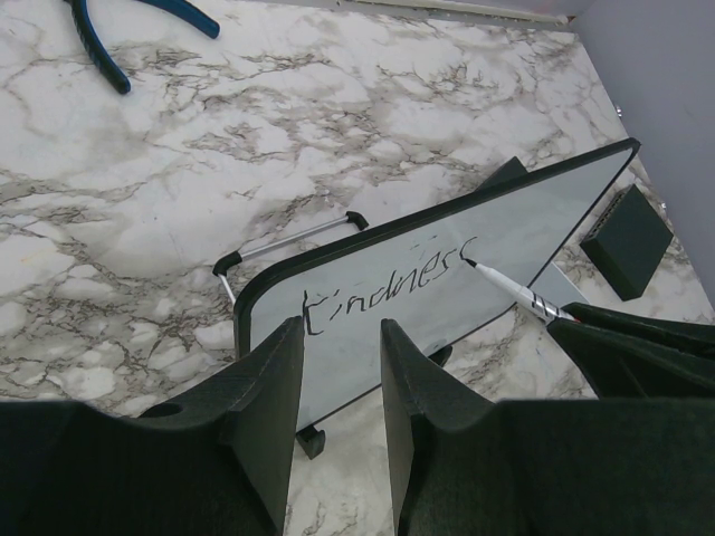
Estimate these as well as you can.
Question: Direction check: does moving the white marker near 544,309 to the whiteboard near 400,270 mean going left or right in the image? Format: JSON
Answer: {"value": "left"}

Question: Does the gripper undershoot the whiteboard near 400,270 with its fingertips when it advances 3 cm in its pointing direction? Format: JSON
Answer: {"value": true}

